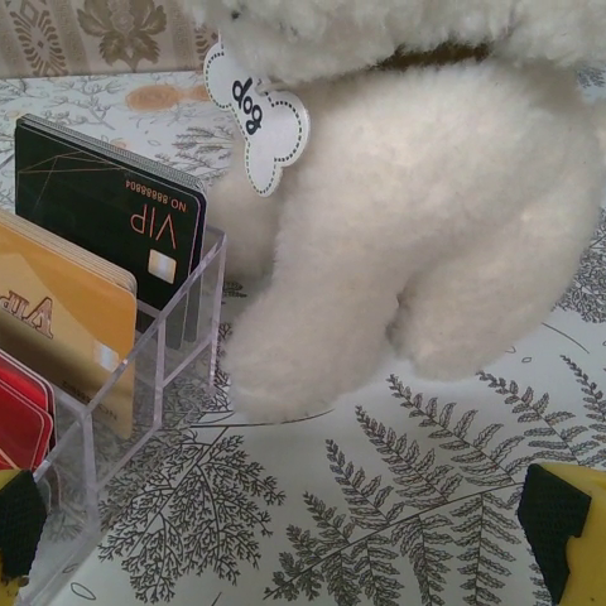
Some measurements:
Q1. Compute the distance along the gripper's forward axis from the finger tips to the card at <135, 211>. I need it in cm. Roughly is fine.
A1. Moving straight along its axis, the tool tip reaches the level of the card at <135, 211> after 9 cm.

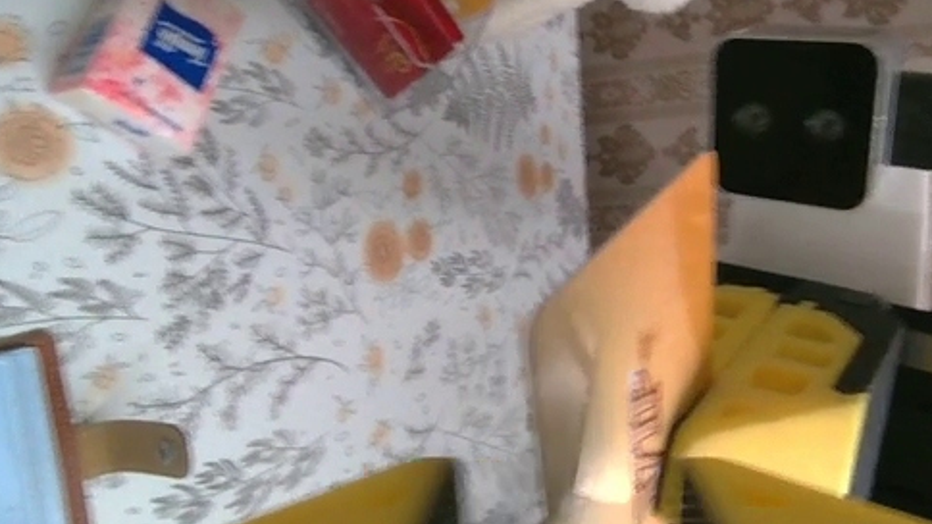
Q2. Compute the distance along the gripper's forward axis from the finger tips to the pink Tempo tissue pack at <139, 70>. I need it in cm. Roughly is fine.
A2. Moving straight along its axis, the tool tip reaches the level of the pink Tempo tissue pack at <139, 70> after 22 cm.

